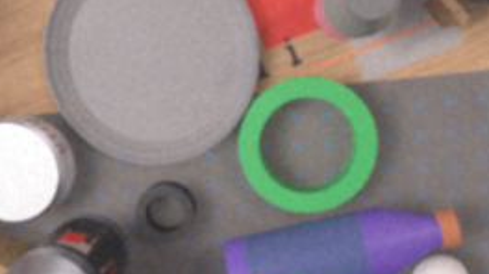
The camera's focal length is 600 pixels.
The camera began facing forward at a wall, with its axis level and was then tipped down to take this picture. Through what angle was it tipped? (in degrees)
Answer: 81
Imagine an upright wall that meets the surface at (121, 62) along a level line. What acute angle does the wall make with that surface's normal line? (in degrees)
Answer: 0
